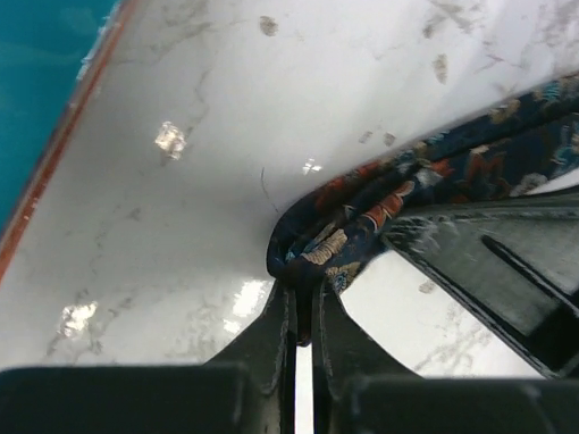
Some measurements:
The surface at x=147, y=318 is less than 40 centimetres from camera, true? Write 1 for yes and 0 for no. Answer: 1
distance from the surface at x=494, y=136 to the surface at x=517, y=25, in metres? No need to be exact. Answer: About 0.05 metres
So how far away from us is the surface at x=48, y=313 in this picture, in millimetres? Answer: About 129 millimetres
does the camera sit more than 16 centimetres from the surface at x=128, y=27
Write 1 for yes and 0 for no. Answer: 0
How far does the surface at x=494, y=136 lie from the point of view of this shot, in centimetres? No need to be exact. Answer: About 19 centimetres
